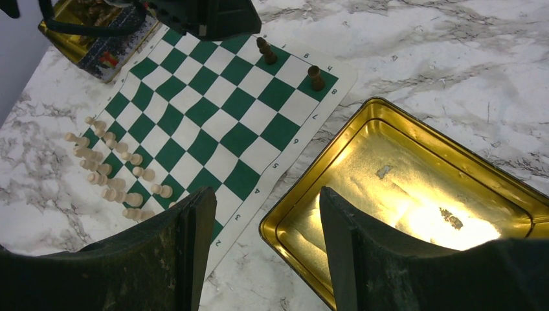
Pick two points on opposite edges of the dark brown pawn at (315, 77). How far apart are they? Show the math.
True size ≈ 3.1 cm
Opposite edges: (312, 65), (319, 90)
Size in the image = √((319 − 312)² + (90 − 65)²) = 26 px
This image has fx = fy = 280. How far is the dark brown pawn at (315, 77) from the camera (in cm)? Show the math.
Distance from the camera = focal length × true size ÷ size in the image = 280 × 3.1 ÷ 26 = 33.4 cm
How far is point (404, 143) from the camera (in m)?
0.29
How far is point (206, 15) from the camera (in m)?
0.23
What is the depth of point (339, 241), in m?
0.10
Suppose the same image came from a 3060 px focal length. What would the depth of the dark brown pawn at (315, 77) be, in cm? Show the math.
Distance from the camera = focal length × true size ÷ size in the image = 3060 × 3.1 ÷ 26 = 364.8 cm
